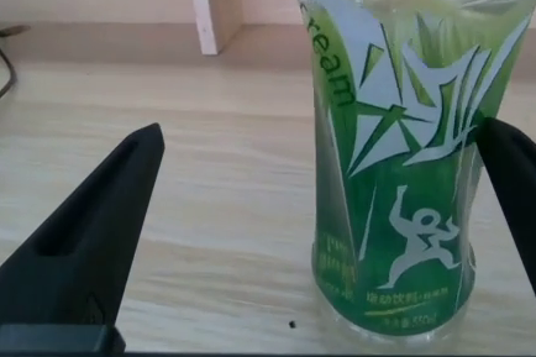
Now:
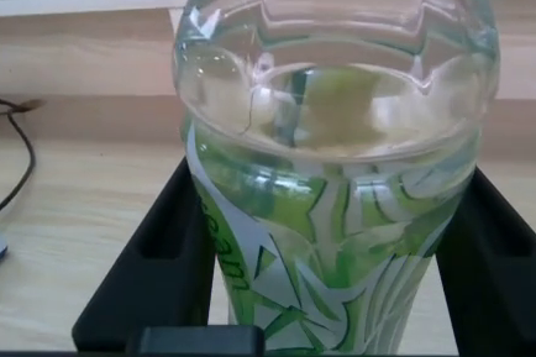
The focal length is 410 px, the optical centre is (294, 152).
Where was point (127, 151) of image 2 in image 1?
[121, 71]
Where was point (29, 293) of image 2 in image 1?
[2, 202]
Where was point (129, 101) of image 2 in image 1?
[123, 27]
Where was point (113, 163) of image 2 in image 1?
[104, 82]
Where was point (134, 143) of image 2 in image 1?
[128, 64]
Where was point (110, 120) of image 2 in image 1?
[102, 44]
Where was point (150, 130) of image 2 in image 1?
[146, 52]
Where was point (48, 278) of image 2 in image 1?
[27, 188]
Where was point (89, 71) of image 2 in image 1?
out of view
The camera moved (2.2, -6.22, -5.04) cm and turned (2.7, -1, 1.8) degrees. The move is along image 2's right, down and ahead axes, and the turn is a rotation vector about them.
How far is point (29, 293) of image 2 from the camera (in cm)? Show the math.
Same point in image 1: (2, 202)
Lens distortion: small
Without the rotation = (2, 202) rotated by (-2.7, 1, -1.8) degrees = (13, 230)
Shift in y = 230 − 293 = -63 px
Pixels from centre = 230 − 152 = 78 px
Depth = (focal length × move down − pixels from centre × move ahead) ÷ shift = (410 × (-6.22) − 78 × (-5.04)) ÷ (-63) = (-2550.2 − (-393.12)) ÷ (-63) = -2157.08 ÷ (-63) = 34.2 cm
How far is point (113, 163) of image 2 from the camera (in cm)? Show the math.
Same point in image 1: (104, 82)
Lens distortion: small
Without the rotation = (104, 82) rotated by (-2.7, 1, -1.8) degrees = (112, 108)
Shift in y = 108 − 163 = -55 px
Pixels from centre = 108 − 152 = -44 px
Depth = (focal length × move down − pixels from centre × move ahead) ÷ shift = (410 × (-6.22) − (-44) × (-5.04)) ÷ (-55) = (-2550.2 − 221.76) ÷ (-55) = -2771.96 ÷ (-55) = 50.4 cm
